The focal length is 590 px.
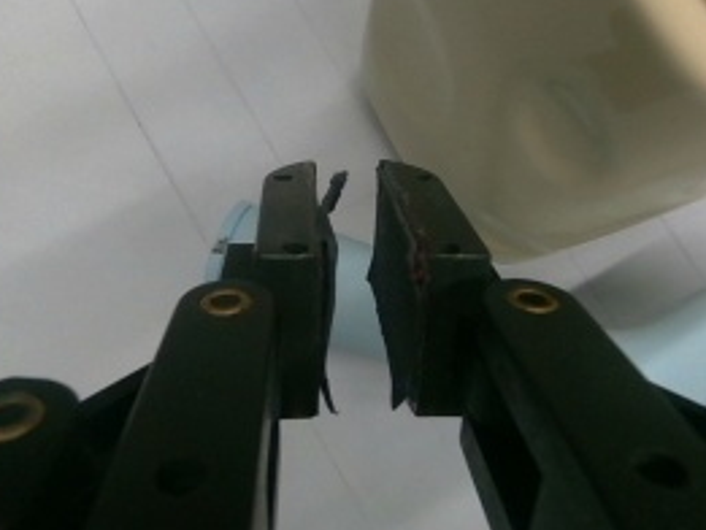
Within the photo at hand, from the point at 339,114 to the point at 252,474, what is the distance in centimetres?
13.6

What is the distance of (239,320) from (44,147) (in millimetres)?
122

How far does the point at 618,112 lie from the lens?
0.08 meters

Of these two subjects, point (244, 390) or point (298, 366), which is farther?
point (298, 366)

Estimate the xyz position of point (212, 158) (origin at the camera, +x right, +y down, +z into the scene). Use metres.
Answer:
(-0.041, -0.031, 0.167)

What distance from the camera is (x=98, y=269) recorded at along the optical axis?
0.16 meters

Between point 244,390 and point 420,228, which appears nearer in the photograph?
point 244,390

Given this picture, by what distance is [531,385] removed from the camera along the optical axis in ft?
0.21

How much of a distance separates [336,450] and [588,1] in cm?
12.3

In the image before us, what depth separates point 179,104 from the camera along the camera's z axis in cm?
16.8

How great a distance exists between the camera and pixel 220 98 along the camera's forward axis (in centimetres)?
17.0

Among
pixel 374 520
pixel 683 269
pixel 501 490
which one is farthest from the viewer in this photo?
pixel 683 269

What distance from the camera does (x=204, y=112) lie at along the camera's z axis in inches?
6.64

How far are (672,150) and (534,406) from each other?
0.133 ft

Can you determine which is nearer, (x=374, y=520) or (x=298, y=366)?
(x=298, y=366)

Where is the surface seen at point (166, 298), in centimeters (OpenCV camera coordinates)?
(-5.2, 0.9, 16.0)

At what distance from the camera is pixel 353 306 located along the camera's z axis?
0.446 feet

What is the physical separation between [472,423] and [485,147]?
0.06 m

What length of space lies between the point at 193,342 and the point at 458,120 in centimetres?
7.5

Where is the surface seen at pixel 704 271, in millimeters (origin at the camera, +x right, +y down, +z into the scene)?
(103, 2, 179)

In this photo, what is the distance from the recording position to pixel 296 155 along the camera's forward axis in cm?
17.0

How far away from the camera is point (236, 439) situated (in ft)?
0.18

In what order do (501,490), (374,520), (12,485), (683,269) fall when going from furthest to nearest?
1. (683,269)
2. (374,520)
3. (501,490)
4. (12,485)
